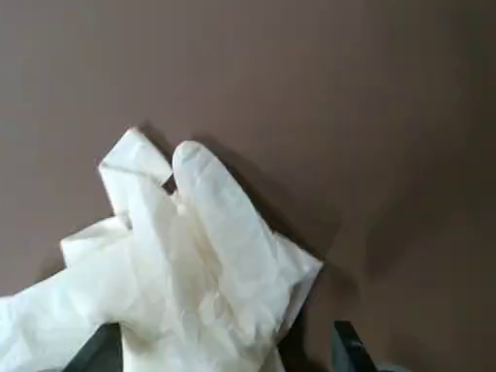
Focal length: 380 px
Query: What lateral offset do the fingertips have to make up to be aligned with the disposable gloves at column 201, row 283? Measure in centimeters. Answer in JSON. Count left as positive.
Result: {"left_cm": 1.2}
